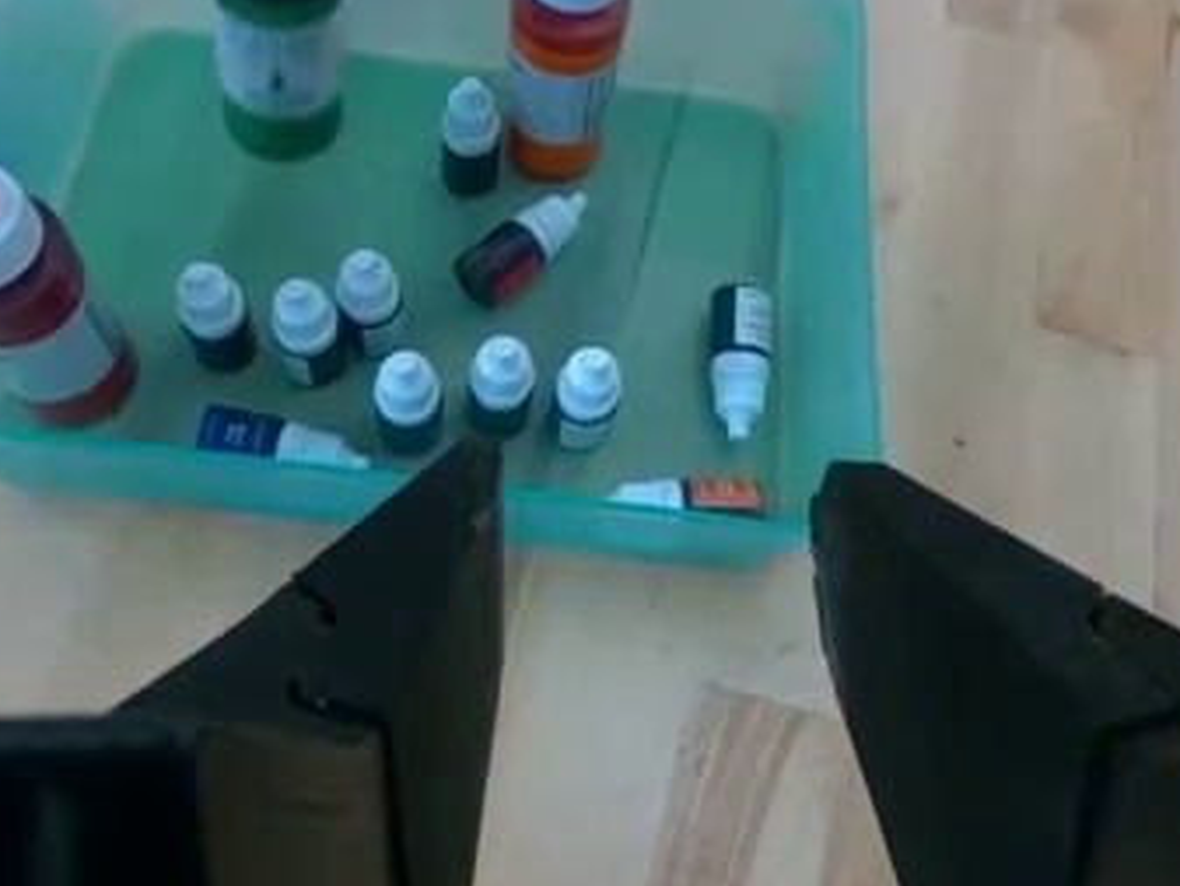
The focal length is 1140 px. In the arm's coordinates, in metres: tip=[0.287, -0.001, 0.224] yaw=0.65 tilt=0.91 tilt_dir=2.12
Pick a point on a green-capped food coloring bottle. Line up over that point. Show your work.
Green-capped food coloring bottle: pixel (274, 8)
Spot straight below the gripper: (507, 810)
Gap right in the image ≈ -0.070 m
Gap up in the image ≈ 0.161 m
Image right, in the arm's axes = (cos(yaw), sin(yaw)) = (cos(0.65), sin(0.65)) = (0.796, 0.605)
Image up, in the arm's axes = (-sin(yaw), cos(yaw)) = (-0.605, 0.796)
Move = gap right * image right + gap up * image up = -0.070 * (0.796, 0.605) + 0.161 * (-0.605, 0.796) = (-0.153, 0.086) m
New position = tip + move = (0.287, -0.001) + (-0.153, 0.086) = (0.134, 0.085) m
Length of the move = sqrt((-0.153)^2 + 0.086^2) = 0.176 m
Lined up before the move (within 0.02 m)? 0.176 >= 0.02, so no
